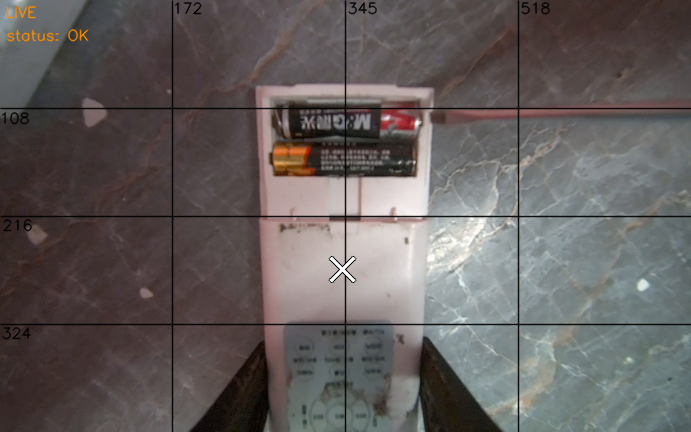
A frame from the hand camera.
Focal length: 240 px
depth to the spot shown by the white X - 3 in.
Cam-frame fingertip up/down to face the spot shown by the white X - Up.
